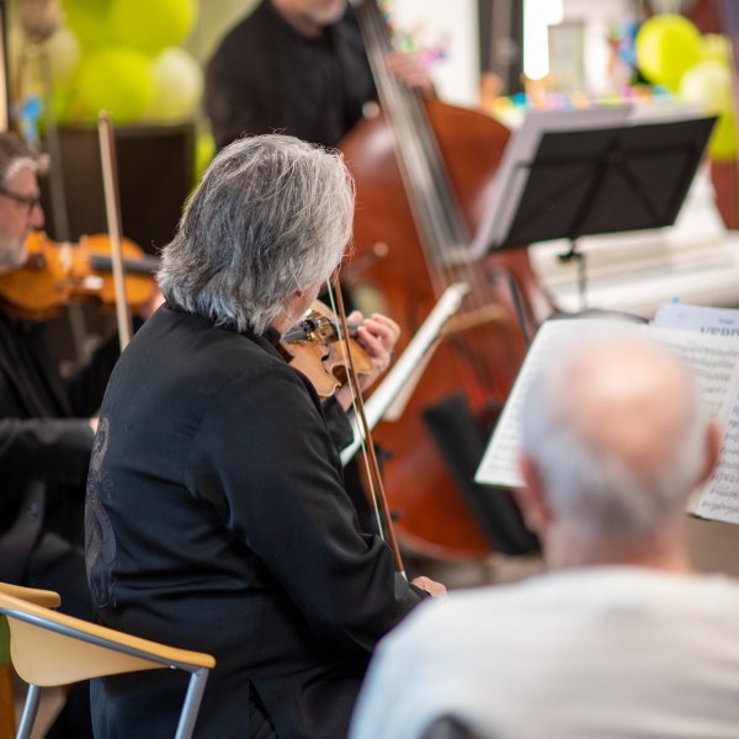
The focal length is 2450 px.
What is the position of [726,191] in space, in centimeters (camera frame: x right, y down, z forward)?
(197, -98, 1353)

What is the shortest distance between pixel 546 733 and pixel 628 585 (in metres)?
0.13

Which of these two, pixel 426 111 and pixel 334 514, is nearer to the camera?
pixel 334 514

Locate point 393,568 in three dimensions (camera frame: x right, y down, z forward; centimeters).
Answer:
(3, 26, 320)

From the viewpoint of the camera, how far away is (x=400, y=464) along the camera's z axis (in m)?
6.48

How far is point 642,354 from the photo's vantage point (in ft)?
6.66

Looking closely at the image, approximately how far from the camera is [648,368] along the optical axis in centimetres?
201

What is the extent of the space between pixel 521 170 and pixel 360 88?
180 cm

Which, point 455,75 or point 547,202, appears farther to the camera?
point 455,75

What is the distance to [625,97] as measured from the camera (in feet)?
36.2

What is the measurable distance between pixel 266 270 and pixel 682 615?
1.43 meters

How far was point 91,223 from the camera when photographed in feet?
28.9

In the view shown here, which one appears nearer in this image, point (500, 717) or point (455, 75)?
point (500, 717)

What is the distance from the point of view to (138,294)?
5.71 m

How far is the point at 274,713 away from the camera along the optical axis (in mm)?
3162

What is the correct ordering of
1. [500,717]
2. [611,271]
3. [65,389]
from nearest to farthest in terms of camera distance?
[500,717] → [65,389] → [611,271]

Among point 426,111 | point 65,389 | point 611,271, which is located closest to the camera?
point 65,389

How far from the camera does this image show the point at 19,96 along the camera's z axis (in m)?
8.15

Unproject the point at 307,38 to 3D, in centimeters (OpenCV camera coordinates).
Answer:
(-19, -99, 733)

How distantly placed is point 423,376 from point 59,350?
8.24 ft

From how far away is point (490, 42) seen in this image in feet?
42.1

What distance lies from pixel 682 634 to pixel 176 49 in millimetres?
7499

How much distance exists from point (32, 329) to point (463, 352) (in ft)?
5.51
